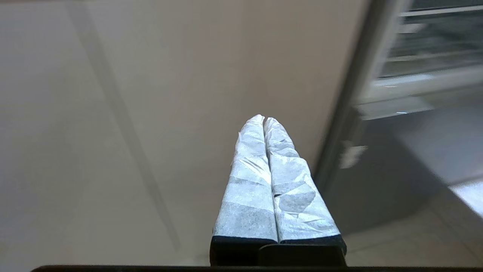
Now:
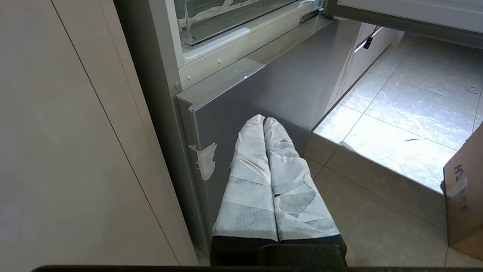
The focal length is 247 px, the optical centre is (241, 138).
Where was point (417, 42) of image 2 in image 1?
out of view
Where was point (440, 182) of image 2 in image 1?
out of view
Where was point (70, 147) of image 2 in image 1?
[186, 160]
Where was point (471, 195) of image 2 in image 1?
out of view
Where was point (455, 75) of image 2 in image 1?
out of view
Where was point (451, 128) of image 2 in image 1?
out of view
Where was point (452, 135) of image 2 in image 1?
out of view
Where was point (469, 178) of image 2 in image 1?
out of view
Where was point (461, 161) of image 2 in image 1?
out of view
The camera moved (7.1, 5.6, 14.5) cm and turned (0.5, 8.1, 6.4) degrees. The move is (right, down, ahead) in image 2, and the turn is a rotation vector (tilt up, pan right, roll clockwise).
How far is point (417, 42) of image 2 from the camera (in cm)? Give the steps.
Same point in image 1: out of view, so can't triangulate
Estimated depth ~ 217.9 cm
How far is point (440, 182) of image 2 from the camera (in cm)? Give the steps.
Same point in image 1: out of view, so can't triangulate
Estimated depth ~ 118.5 cm
